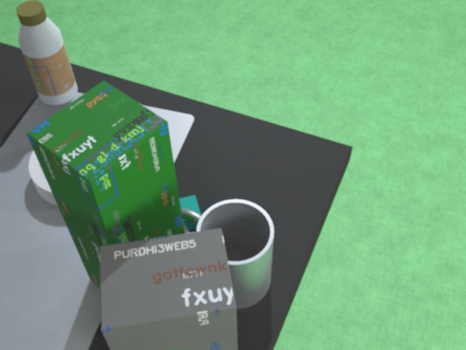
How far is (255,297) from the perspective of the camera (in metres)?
0.524

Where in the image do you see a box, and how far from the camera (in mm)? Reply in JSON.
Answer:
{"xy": [109, 172], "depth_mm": 374}

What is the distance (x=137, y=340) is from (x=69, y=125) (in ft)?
0.500

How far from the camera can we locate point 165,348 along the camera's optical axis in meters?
0.388

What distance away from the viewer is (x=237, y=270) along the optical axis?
0.477 metres

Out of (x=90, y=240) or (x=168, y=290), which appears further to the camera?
(x=90, y=240)

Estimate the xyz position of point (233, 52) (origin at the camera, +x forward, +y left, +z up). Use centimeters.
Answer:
(179.3, -0.1, 38.7)

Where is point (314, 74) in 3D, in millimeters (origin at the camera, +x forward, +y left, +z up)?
(1722, -246, 305)

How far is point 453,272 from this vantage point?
129.1cm

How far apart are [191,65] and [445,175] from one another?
2.653ft

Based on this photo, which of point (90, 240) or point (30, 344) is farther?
point (30, 344)

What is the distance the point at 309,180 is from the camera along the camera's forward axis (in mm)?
627

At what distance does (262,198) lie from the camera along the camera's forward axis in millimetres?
613

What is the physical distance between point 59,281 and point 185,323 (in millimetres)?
234

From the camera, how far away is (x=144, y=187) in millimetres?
417

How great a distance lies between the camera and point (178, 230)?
49.5 centimetres

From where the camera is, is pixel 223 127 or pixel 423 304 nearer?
pixel 223 127

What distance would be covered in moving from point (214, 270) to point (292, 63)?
145.3 cm
